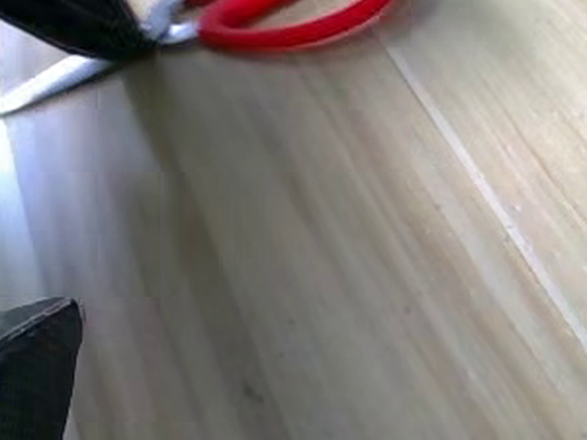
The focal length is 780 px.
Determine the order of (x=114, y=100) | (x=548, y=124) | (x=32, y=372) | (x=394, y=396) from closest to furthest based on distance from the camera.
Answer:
(x=32, y=372)
(x=394, y=396)
(x=548, y=124)
(x=114, y=100)

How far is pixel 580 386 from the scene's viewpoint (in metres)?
0.190

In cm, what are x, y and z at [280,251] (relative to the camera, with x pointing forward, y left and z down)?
(23.3, 0.4, 0.9)

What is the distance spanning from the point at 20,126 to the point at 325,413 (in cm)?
16.5

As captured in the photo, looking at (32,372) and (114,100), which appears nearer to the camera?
(32,372)

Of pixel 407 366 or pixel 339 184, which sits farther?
pixel 339 184

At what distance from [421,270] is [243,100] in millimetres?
92

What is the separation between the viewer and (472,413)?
19.2 centimetres

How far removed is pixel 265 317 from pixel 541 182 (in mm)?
89

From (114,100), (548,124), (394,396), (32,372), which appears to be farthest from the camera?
(114,100)

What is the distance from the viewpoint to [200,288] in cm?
23.1

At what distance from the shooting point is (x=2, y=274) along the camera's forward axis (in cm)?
25.1

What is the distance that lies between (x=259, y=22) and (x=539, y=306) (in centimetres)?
14.8

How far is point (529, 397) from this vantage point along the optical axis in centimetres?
19.1

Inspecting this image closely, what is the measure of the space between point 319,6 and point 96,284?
12.9 centimetres

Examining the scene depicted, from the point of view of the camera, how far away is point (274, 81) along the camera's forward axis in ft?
0.885

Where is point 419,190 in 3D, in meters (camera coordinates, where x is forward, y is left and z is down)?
(0.233, -0.038, -0.009)

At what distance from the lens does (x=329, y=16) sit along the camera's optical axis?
0.269 metres

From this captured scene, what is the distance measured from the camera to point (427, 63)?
260 millimetres

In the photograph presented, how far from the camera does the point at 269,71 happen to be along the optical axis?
0.894ft

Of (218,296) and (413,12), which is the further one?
(413,12)

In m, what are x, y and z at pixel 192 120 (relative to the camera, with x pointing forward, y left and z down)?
(0.269, 0.035, -0.035)
